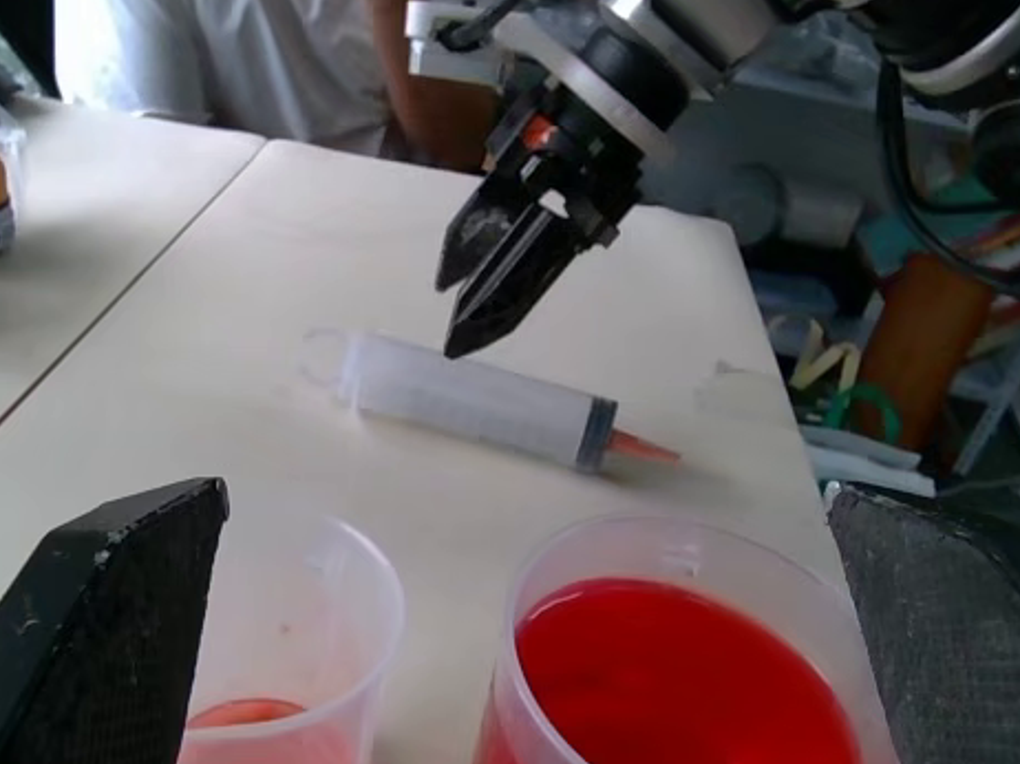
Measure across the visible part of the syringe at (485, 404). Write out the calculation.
Physical span: about 16.8 cm
Endpoints: (341, 365), (678, 458)
Apparent span = sqrt((678 - 341)^2 + (458 - 365)^2) = 350 px
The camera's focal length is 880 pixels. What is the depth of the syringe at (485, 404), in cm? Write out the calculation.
Distance = focal length * physical span / apparent span = 880 * 16.8 / 350 = 42.2 cm
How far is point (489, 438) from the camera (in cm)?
41.5
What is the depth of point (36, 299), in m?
0.466
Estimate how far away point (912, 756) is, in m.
0.084
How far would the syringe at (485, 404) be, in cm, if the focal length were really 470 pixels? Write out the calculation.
Distance = focal length * physical span / apparent span = 470 * 16.8 / 350 = 22.6 cm
